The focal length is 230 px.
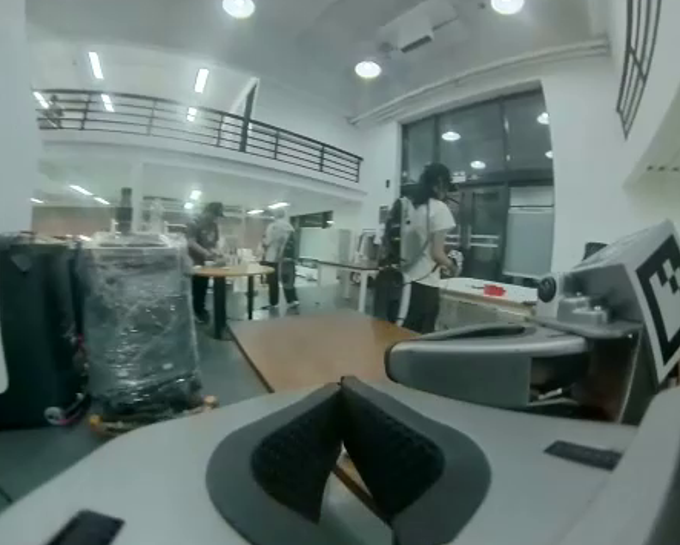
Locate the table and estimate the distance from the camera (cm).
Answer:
(301, 341), 72.8 cm

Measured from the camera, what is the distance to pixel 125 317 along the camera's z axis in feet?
2.69

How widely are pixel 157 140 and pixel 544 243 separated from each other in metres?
7.48

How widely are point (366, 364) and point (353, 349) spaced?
103mm

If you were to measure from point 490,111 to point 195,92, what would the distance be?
7199 millimetres

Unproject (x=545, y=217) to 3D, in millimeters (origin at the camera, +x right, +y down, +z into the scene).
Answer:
(3874, -1026, 3476)

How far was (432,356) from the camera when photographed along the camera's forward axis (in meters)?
0.10

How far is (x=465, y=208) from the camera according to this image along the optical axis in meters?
4.79

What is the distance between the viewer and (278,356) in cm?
60.1

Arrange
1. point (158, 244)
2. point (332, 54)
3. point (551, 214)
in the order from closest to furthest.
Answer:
point (158, 244) → point (551, 214) → point (332, 54)

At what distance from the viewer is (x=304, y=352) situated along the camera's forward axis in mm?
652

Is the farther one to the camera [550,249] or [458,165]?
[458,165]

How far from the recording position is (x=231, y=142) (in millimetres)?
4556

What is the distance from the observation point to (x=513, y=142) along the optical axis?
3.76 metres

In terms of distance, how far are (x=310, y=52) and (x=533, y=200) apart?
5761 mm

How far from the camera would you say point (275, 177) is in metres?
5.10

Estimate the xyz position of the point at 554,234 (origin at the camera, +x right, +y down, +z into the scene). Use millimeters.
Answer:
(3937, -688, 3337)

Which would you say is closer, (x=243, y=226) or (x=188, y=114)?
(x=188, y=114)
